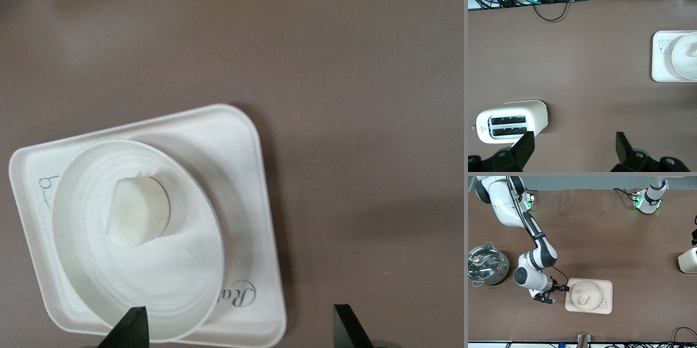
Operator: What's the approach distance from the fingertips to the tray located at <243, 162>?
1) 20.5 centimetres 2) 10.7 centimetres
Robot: 2) 10.7 centimetres
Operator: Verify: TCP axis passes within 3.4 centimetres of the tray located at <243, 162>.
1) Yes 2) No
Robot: 2) No
